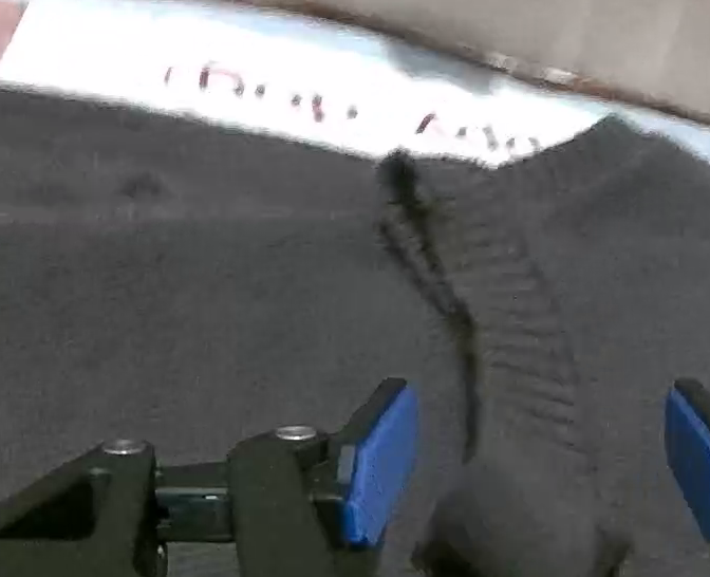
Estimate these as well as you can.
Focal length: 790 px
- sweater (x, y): x=101, y=248
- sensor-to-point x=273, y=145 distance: 32.1 centimetres.
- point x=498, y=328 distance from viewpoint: 24.2 centimetres.
